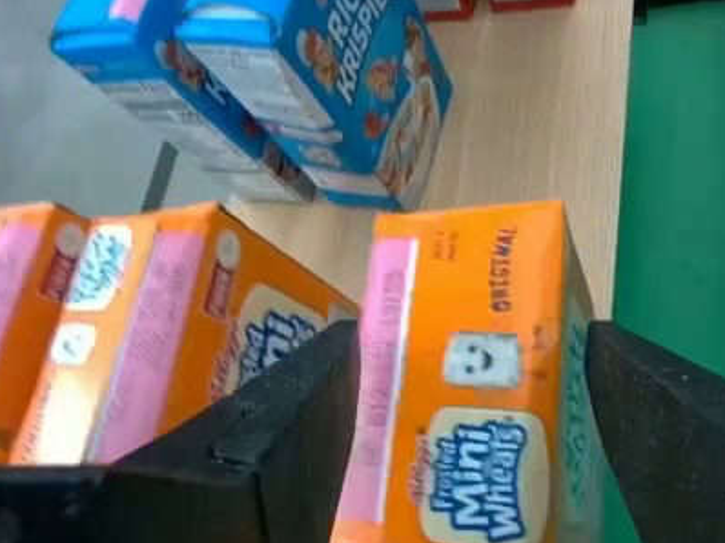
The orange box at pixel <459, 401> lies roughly 1.1 centimetres from the fingertips.
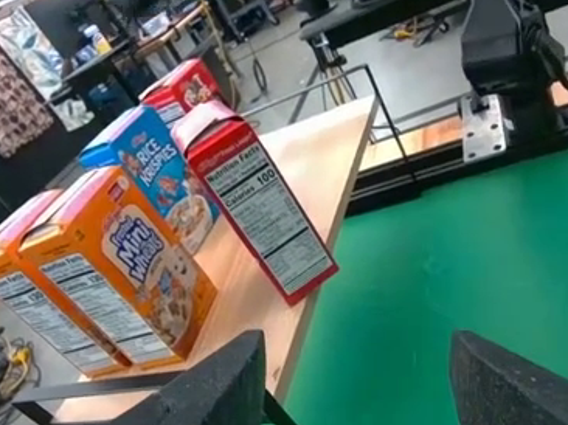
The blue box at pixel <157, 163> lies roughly 37.9 centimetres from the fingertips.
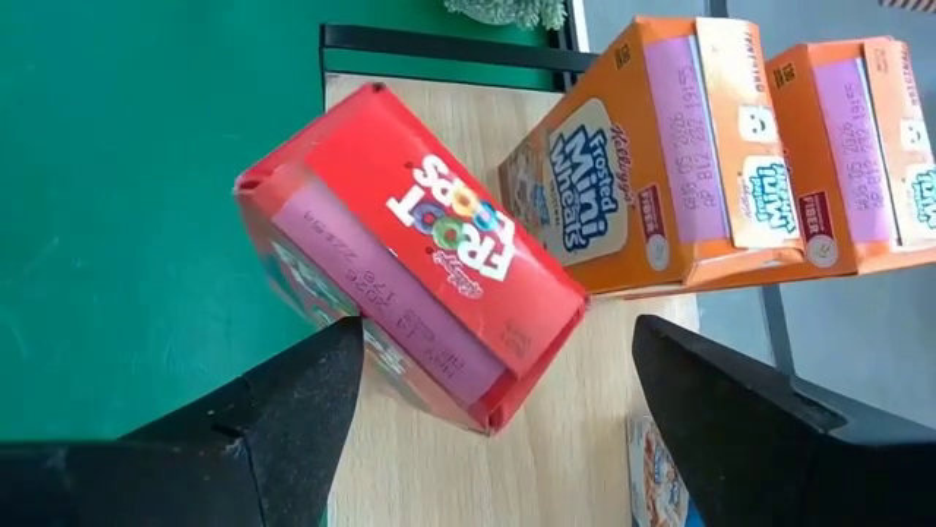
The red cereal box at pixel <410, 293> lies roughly 2.7 centimetres from the fingertips.
